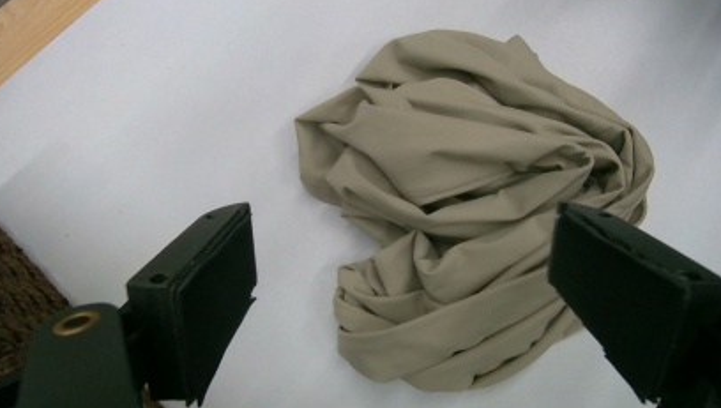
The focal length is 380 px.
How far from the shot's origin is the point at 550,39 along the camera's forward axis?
294 millimetres

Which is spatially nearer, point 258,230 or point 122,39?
point 258,230

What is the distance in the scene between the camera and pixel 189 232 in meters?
0.08

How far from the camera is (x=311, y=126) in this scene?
25.1cm

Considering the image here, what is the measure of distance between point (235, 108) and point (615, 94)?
11.09 inches

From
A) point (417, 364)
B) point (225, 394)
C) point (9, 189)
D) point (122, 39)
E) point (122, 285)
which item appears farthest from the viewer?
point (122, 39)

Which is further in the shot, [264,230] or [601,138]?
[264,230]

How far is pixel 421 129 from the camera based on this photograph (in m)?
0.20

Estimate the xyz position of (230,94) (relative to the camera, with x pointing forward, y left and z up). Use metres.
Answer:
(0.291, 0.099, 0.083)

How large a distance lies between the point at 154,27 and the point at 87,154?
117 mm

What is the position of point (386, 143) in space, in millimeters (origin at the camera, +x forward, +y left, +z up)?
(205, -14, 32)

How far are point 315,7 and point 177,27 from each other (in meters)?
0.11

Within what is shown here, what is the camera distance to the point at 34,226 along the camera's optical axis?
0.27 metres

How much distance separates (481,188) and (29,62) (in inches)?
14.23

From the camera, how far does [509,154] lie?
19.2 cm

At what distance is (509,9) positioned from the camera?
304 millimetres

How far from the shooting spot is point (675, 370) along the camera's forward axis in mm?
64

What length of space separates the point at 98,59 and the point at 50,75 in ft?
0.13

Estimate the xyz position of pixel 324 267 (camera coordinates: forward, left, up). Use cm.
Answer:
(25.1, 2.3, -4.1)

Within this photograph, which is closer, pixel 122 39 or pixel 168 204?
pixel 168 204

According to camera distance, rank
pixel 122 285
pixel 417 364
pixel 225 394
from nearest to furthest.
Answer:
pixel 417 364 → pixel 225 394 → pixel 122 285

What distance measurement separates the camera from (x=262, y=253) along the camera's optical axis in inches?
10.04

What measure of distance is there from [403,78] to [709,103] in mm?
223
